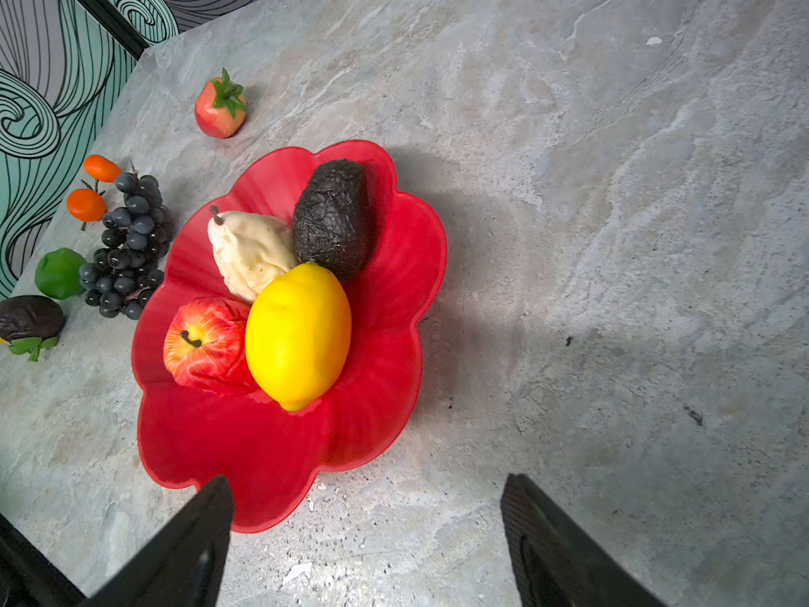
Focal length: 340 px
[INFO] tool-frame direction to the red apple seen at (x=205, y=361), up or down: down
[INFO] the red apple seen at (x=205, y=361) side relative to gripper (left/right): left
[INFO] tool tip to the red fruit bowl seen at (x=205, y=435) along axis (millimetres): 112
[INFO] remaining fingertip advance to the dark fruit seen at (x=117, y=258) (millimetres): 266
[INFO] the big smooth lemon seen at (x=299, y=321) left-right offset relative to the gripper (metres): left: 0.039
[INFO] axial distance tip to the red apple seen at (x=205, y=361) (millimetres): 121
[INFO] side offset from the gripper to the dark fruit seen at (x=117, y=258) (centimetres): left: 25.3
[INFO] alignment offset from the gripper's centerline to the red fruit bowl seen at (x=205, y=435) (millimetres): left: 112, then down: 100
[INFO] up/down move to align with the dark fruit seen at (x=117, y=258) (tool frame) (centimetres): down: 3.2
